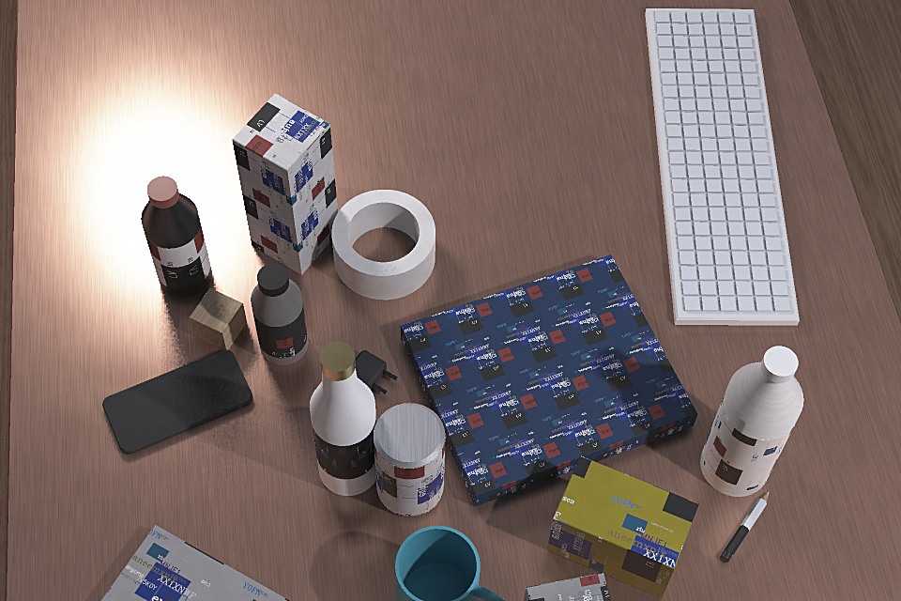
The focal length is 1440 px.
Question: What's the straight distance from the box at (545,378) over to the phone at (176,401), in cm? Roughly is fine.
Answer: About 37 cm apart.

Question: Quick sanity check: the bottle at (175,239) more than 91 cm out from the camera? Yes or no?
Answer: Yes

Question: What's the camera depth reading for the box at (545,378), in cm? Roughly is fine.
Answer: 146 cm.

Question: Give the depth of the phone at (176,401) relative to the camera. I need it in cm. Roughly is fine.
Answer: Depth: 146 cm.

Question: What distance separates the spot at pixel (326,197) from the camera, in cm? Roughly is fine.
Answer: The depth is 150 cm.

